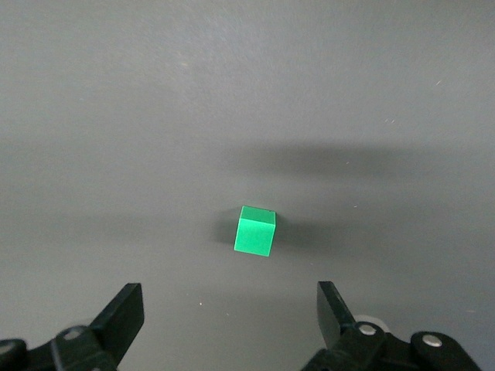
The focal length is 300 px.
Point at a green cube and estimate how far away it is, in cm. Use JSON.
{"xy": [257, 222], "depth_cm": 27.9}
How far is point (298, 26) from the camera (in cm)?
26.1
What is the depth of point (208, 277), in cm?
34.0
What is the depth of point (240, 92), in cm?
28.1
